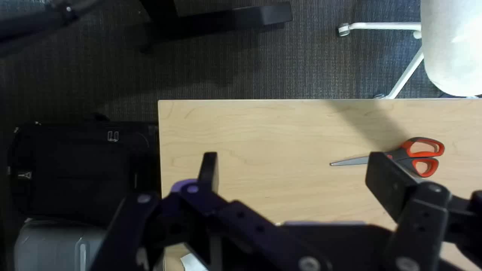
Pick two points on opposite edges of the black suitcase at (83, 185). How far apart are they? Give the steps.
Actual size ≈ 34.2 cm
Endpoints: (83, 123), (84, 223)
Apparent size = √((84 − 83)² + (223 − 123)²) = 100 px
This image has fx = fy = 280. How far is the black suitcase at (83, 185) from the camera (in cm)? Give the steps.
Depth = focal length × actual size ÷ apparent size = 280 × 34.2 ÷ 100 = 95.8 cm
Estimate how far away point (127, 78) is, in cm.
115.7
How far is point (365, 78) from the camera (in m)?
1.298
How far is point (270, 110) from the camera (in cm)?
45.6
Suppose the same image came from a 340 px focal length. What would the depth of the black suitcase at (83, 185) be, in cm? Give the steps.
Depth = focal length × actual size ÷ apparent size = 340 × 34.2 ÷ 100 = 116.3 cm
